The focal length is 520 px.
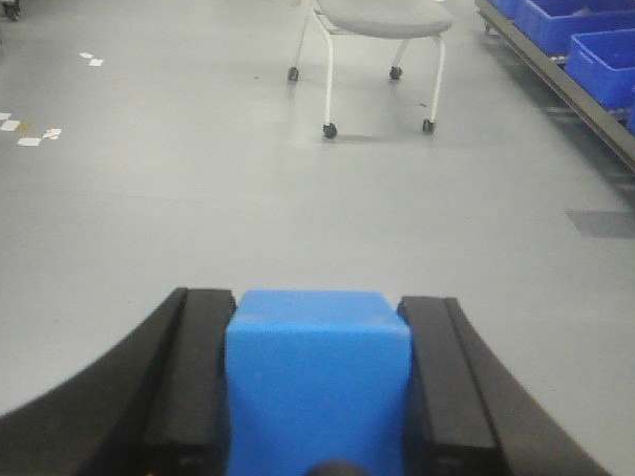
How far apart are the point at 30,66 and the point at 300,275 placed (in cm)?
183.8

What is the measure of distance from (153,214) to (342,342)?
1.609m

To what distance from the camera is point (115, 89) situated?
230.5cm

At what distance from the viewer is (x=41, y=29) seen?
2.732 metres

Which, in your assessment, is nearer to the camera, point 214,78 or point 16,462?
point 16,462

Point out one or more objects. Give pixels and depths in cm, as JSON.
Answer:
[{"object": "blue block", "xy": [318, 392], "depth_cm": 10.4}]

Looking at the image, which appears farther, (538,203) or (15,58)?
(15,58)

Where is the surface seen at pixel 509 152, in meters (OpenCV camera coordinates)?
(0.754, -0.338, 2.072)

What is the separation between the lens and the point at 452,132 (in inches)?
85.78

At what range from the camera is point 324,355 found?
0.103 metres

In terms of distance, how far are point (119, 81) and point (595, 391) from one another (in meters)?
2.217

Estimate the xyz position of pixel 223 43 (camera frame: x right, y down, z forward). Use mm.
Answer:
(-524, -1080, 2837)

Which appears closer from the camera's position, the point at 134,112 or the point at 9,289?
the point at 9,289

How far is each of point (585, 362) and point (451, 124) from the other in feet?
4.051

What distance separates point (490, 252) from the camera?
1.584 m

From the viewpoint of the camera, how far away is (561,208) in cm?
179.2

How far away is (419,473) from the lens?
91mm

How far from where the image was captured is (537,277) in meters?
1.511
